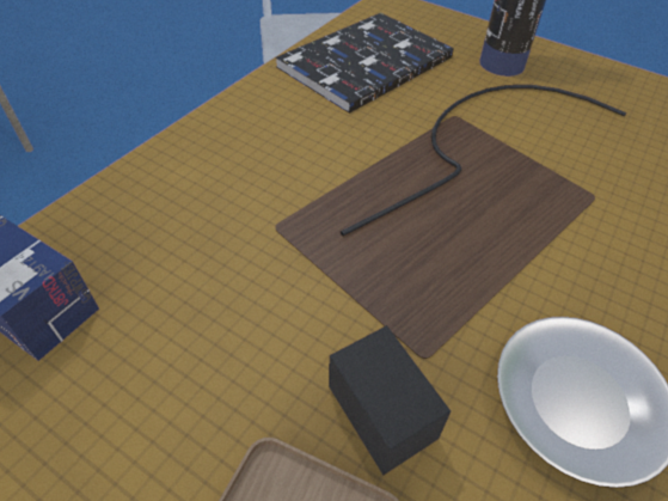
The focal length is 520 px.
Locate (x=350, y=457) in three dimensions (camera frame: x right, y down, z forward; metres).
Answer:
(0.015, 0.171, 0.435)

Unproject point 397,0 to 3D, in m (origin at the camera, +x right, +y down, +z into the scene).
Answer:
(0.125, -0.492, 0.996)

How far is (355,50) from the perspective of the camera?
83.2cm

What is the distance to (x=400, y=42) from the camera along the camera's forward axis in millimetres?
854

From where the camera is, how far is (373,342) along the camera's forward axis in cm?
43.7

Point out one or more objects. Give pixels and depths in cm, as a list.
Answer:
- book [363,60]: 81.3 cm
- box [386,398]: 40.6 cm
- plate [588,402]: 46.2 cm

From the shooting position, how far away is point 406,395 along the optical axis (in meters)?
0.408

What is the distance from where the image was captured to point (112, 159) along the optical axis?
6.898 feet

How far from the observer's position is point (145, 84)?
96.67 inches

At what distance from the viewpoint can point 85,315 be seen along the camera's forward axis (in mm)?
512

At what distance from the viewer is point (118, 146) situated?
2156 millimetres
